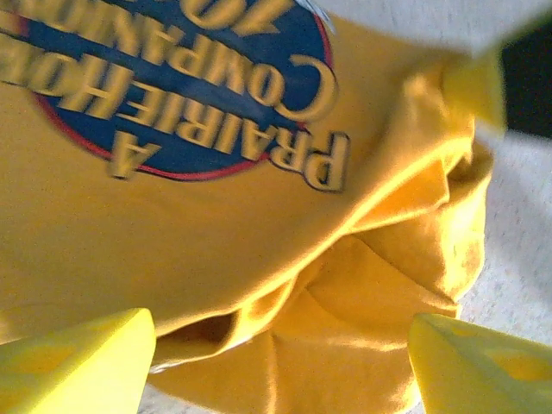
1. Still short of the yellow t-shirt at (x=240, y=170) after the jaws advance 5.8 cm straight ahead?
yes
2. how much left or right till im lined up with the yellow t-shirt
2.0 cm to the left
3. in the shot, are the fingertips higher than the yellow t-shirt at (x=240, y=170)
no
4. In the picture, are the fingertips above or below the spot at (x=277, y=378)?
above
